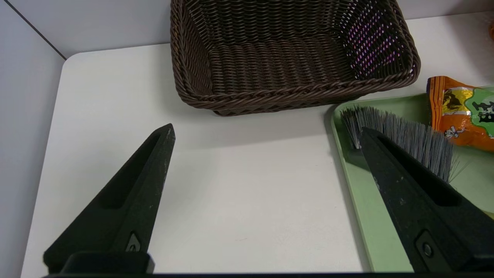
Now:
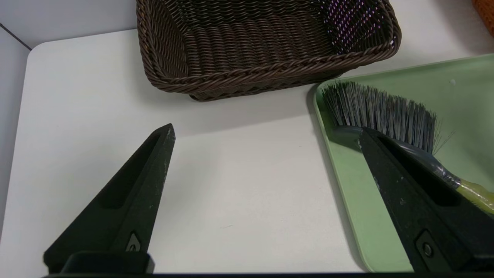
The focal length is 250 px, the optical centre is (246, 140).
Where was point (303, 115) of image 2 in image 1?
[320, 135]
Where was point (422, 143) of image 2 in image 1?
[439, 170]
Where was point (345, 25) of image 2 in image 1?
[364, 50]
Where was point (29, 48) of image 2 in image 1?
[64, 58]
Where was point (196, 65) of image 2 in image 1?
[220, 81]
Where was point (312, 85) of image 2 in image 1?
[330, 105]
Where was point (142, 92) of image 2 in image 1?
[167, 104]
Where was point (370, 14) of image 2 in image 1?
[390, 43]
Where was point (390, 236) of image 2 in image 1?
[404, 259]
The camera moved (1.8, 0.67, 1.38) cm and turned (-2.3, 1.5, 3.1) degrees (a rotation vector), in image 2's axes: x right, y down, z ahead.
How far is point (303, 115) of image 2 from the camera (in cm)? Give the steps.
Match in image 1: (320, 135)
Lens distortion: small
Without the rotation = (320, 135) rotated by (2.3, -1.5, -3.1) degrees = (312, 121)
Shift in x = 312 − 303 = 9 px, too small to triangulate
Depth ≈ 36.1 cm
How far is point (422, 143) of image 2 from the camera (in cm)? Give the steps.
Match in image 1: (439, 170)
Lens distortion: small
Without the rotation = (439, 170) rotated by (2.3, -1.5, -3.1) degrees = (429, 149)
Shift in x = 429 − 422 = 7 px, too small to triangulate
Depth ≈ 30.8 cm
